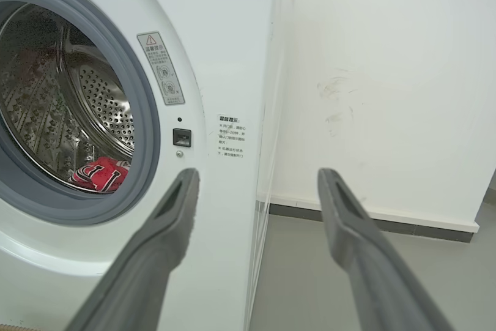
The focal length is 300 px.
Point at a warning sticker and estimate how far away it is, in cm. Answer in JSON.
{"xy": [150, 40], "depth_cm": 33.0}
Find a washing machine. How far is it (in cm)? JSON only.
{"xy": [74, 69], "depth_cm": 76.4}
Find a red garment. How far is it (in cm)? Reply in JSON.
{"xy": [101, 174], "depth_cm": 52.1}
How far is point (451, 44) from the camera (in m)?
0.793
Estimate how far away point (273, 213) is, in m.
1.068
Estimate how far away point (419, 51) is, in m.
0.814
